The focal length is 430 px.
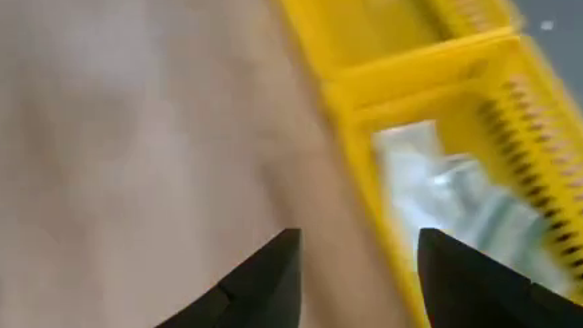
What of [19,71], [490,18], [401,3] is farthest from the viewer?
[401,3]

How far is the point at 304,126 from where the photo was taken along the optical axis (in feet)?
0.836

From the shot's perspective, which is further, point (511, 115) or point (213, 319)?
point (511, 115)

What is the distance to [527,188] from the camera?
9.11 inches

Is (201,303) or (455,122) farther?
(455,122)

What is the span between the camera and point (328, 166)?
0.803ft

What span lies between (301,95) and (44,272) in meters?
0.163

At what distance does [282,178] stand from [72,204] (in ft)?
0.357

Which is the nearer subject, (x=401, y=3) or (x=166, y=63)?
(x=166, y=63)

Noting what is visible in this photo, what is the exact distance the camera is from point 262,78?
26.8cm

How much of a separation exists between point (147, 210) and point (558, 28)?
1429mm

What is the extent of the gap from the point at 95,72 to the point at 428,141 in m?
0.198

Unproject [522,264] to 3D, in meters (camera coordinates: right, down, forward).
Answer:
(0.119, 0.052, 0.212)

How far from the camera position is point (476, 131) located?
0.248m

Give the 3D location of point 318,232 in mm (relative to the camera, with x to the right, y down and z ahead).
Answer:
(15, 36, 229)

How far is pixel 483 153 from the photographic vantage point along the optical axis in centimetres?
24.2

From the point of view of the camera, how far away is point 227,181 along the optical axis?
239mm

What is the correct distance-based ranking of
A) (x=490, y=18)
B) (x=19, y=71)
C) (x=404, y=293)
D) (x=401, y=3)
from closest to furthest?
(x=404, y=293)
(x=490, y=18)
(x=19, y=71)
(x=401, y=3)

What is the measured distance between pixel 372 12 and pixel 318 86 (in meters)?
0.070

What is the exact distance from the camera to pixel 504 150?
242 millimetres

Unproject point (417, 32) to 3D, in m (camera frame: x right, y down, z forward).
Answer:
(0.084, -0.086, 0.281)

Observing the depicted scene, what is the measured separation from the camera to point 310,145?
250 millimetres

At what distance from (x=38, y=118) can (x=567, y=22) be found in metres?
1.487
